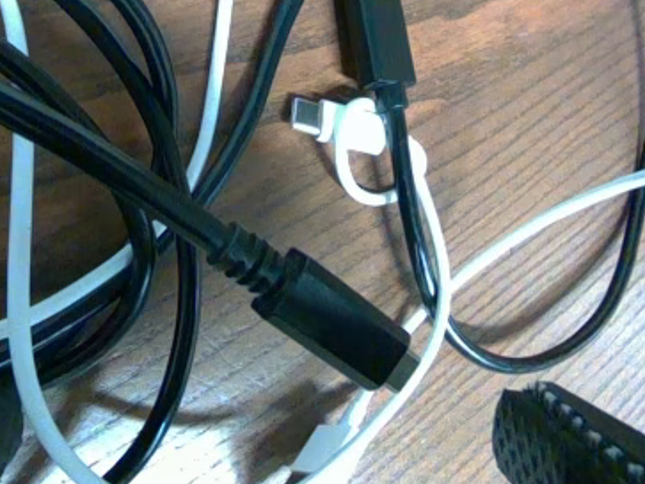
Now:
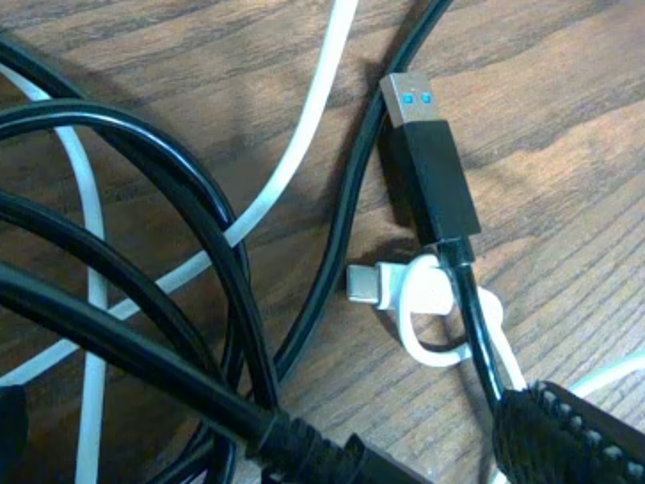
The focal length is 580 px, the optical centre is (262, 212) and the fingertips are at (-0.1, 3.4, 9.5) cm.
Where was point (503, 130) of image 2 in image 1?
out of view
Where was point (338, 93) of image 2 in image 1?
out of view
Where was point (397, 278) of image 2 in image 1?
[336, 115]
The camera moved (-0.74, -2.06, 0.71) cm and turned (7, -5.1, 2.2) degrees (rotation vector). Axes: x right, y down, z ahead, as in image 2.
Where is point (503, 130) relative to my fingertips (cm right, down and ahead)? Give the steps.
Same point in image 1: out of view, so can't triangulate
Depth ≈ 15.2 cm
Right of the camera = (x - centre x) × depth / focal length = (503 - 262) × 15.2 / 580 = 6.3 cm
Down from the camera = (y - centre y) × depth / focal length = (130 - 212) × 15.2 / 580 = -2.1 cm
From the fingertips = (right, down, depth) - fingertips = (6.3, -2.1, 15.2) - (-0.1, 3.4, 9.5) = (6.4, -5.5, 5.7) cm
Between the fingers? no
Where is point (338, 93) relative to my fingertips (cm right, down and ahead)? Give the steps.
Same point in image 1: out of view, so can't triangulate
Depth ≈ 13.4 cm
Right of the camera = (x - centre x) × depth / focal length = (338 - 262) × 13.4 / 580 = 1.8 cm
Down from the camera = (y - centre y) × depth / focal length = (93 - 212) × 13.4 / 580 = -2.7 cm
From the fingertips = (right, down, depth) - fingertips = (1.8, -2.7, 13.4) - (-0.1, 3.4, 9.5) = (1.9, -6.1, 3.9) cm
Between the fingers? no
